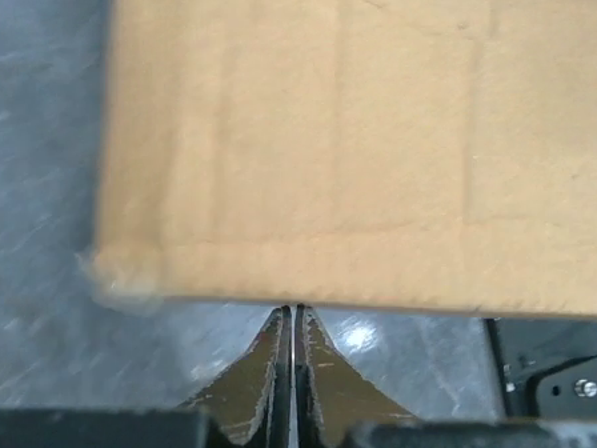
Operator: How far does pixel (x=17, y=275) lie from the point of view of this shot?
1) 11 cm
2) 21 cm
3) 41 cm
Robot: 2) 21 cm
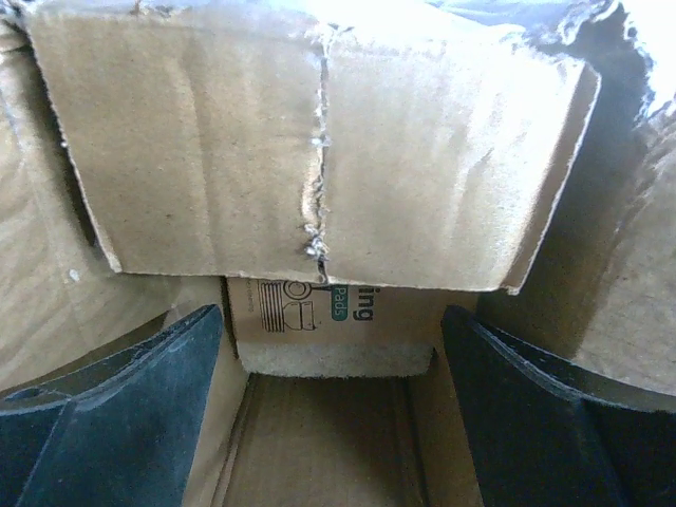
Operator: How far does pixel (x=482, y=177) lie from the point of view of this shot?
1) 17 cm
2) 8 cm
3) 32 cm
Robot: 2) 8 cm
